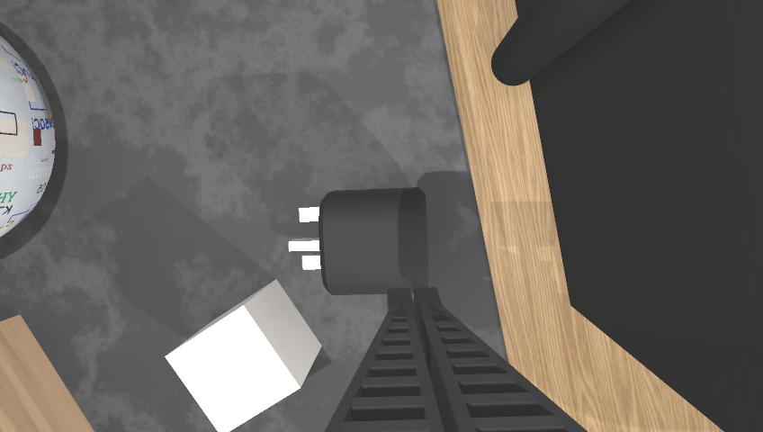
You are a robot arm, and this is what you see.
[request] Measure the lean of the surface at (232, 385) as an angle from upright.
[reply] Around 90 deg
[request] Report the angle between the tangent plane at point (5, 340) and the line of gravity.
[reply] Around 0 deg
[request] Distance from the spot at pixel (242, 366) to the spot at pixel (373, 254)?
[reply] Around 72 mm
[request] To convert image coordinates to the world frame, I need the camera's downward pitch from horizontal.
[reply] Around 83 deg
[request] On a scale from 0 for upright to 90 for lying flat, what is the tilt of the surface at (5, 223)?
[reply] Around 12 deg
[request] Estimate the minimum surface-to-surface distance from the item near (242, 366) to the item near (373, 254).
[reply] Around 19 mm
